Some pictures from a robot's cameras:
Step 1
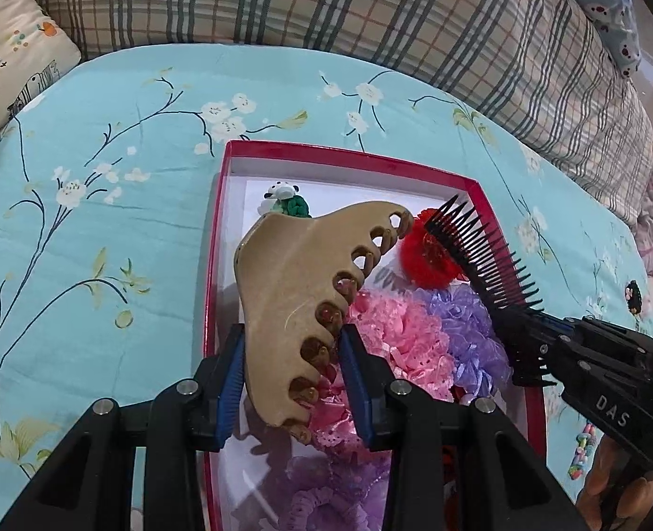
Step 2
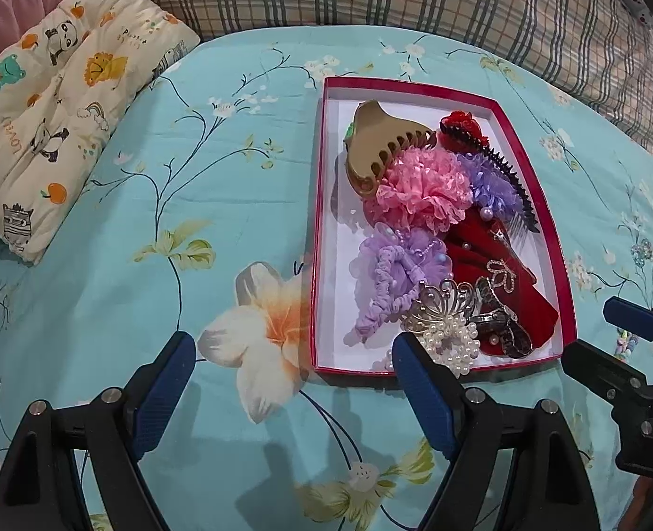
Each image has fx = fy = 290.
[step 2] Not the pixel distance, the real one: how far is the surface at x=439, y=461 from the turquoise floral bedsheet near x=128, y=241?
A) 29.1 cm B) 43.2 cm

A)

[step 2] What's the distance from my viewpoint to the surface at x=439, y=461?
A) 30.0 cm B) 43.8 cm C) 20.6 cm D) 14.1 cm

D)

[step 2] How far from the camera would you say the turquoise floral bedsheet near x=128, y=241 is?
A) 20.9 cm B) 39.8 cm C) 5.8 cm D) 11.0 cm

A)

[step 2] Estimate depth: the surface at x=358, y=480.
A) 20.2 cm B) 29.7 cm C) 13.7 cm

C)

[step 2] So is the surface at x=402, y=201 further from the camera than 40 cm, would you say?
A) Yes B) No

B)

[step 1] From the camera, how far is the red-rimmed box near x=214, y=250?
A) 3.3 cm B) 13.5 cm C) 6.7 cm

B)

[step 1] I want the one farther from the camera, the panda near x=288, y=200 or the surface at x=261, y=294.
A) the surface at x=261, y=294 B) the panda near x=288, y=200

B)

